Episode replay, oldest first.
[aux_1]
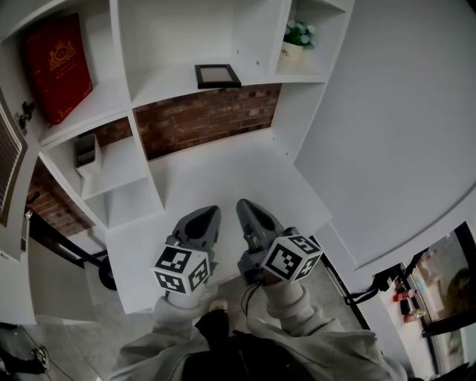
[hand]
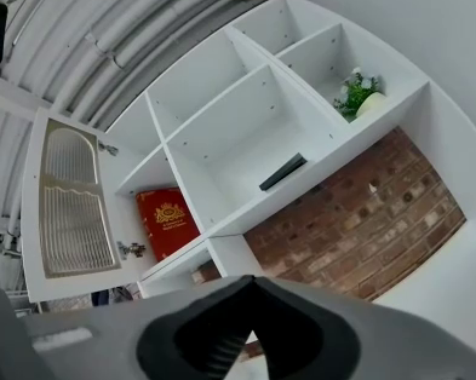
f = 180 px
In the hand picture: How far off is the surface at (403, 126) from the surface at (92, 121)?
196.6 cm
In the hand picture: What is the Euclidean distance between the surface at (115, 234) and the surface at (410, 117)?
107.0 cm
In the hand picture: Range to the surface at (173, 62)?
124.1 cm
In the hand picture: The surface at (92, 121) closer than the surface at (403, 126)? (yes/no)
no
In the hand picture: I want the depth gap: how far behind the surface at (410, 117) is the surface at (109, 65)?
53.3 cm
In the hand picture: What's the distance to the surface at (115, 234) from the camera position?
54.4 cm
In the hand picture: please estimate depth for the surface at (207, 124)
59.0 cm
